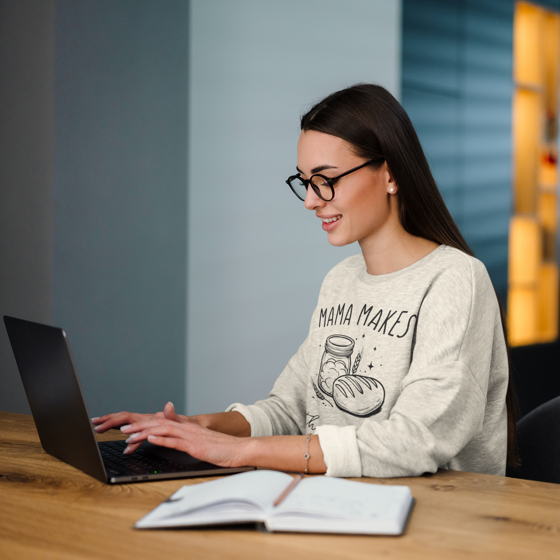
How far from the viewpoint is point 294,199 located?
2.75 meters

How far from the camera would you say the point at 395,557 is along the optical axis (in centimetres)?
68

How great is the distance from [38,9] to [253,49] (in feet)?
3.36

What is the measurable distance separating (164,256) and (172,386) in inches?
20.0

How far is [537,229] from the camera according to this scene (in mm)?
4188

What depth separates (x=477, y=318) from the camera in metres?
1.13

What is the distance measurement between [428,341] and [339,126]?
0.48 meters

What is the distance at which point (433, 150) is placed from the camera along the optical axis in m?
3.46

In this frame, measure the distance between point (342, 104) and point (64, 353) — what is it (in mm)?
767

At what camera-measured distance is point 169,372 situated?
7.75 ft

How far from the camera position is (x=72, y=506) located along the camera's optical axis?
0.85 metres

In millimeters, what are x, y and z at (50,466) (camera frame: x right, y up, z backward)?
(-400, -326, -1058)

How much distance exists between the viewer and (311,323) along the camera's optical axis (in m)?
1.49

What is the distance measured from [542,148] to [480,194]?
0.79m

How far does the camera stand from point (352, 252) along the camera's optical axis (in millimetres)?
2822

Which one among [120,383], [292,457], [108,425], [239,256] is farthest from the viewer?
[239,256]

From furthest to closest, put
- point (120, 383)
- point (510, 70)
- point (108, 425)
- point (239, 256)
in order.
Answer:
point (510, 70)
point (239, 256)
point (120, 383)
point (108, 425)

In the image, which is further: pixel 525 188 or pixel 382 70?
pixel 525 188

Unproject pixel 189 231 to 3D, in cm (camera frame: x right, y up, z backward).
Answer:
(-37, 20, -246)

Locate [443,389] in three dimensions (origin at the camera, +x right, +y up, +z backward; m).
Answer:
(0.28, -0.19, -1.03)

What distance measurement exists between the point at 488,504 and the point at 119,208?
1.62 meters

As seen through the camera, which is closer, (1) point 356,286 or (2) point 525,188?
(1) point 356,286
